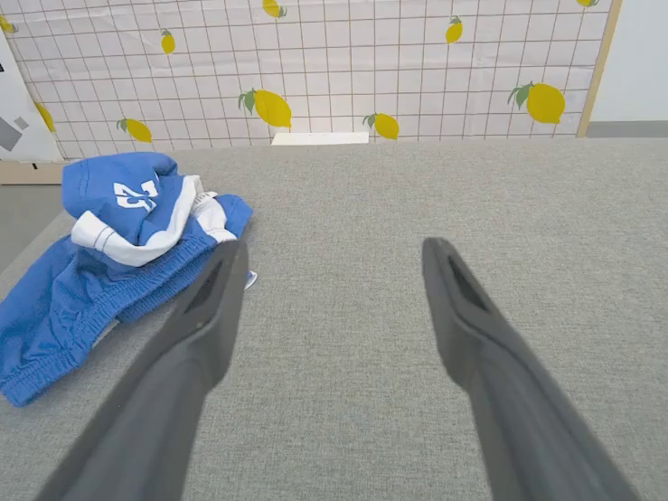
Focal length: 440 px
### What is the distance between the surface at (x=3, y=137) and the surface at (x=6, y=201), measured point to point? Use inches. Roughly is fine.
7 in

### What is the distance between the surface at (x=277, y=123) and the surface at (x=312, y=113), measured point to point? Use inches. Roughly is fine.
3 in

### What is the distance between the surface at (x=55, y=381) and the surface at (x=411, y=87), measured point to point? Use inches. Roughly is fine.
34 in

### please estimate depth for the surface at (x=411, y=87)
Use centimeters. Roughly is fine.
92 cm

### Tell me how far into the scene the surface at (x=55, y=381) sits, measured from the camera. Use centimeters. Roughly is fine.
25 cm

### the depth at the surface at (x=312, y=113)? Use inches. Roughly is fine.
38 in

